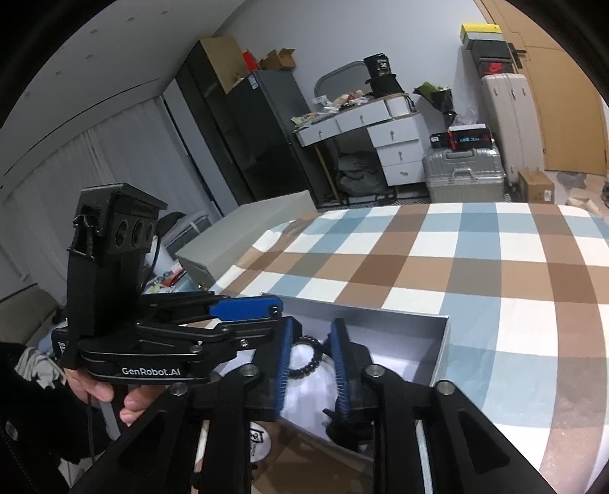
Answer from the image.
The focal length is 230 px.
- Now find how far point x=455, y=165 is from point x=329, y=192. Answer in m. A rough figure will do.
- 1.28m
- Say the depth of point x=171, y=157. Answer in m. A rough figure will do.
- 2.70m
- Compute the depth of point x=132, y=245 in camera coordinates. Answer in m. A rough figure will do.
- 0.12m
